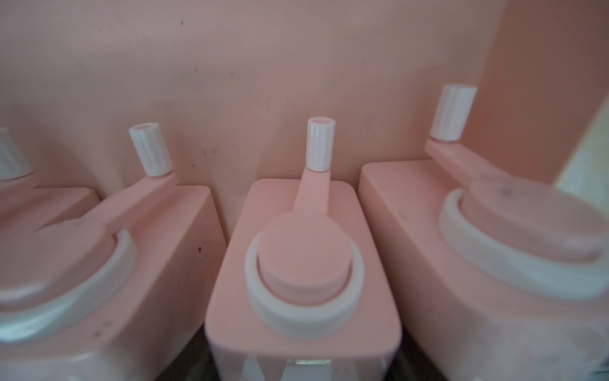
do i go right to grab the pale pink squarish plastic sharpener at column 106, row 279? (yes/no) no
